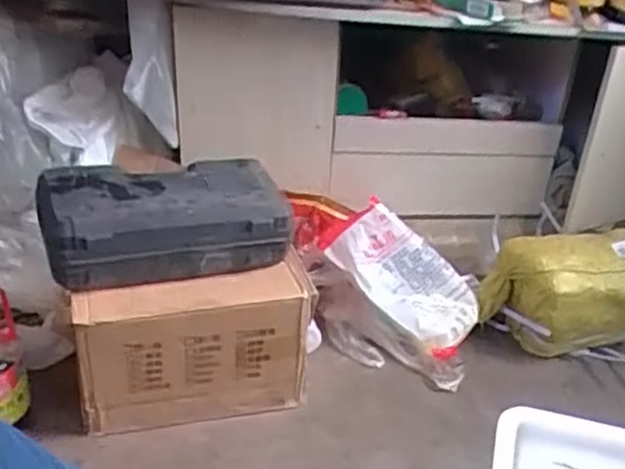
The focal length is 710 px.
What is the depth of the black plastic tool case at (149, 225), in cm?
100.4
